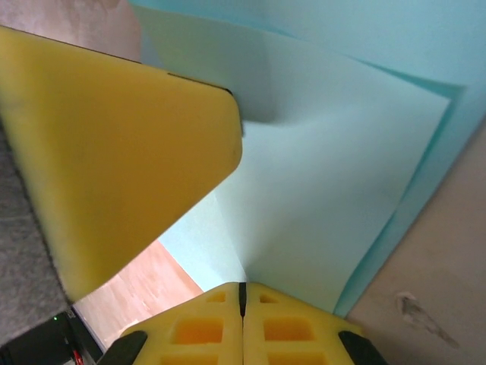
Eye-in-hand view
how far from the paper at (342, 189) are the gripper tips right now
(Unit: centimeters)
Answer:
around 5.1 cm
